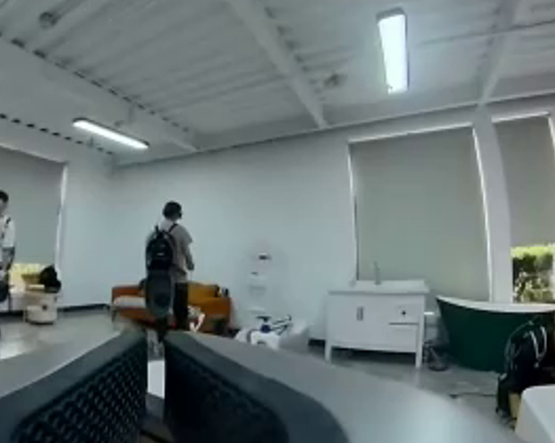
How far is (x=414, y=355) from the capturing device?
11.213 ft

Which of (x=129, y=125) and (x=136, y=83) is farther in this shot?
(x=129, y=125)

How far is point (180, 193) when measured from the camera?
4722 mm

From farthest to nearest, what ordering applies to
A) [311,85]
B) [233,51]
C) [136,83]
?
[311,85] → [136,83] → [233,51]

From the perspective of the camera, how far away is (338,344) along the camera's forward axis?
11.132 ft

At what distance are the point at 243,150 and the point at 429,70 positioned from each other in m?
2.534

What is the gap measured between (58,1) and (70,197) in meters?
3.465

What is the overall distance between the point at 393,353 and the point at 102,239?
446.5cm

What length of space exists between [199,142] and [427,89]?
3.006 m

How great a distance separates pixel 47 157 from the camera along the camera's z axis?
3.811m

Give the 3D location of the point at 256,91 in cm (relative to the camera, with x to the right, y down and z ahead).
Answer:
(-17.2, -137.6, 328.1)

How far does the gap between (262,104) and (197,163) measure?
1581 millimetres

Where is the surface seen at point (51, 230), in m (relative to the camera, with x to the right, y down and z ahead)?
(-3.323, 0.244, 3.982)

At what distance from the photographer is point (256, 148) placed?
445.0 centimetres

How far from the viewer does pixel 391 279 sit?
3894mm

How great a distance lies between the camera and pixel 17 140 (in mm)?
3308

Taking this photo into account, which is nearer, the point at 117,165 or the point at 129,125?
the point at 129,125

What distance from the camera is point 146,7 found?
1781mm

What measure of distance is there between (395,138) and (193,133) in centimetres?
267.2

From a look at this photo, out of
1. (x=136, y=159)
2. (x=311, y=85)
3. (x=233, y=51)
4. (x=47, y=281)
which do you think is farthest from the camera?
(x=136, y=159)

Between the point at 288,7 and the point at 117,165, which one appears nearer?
the point at 288,7

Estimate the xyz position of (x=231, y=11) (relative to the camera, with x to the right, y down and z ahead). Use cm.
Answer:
(-24.5, -149.5, 199.8)

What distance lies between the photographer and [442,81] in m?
3.363
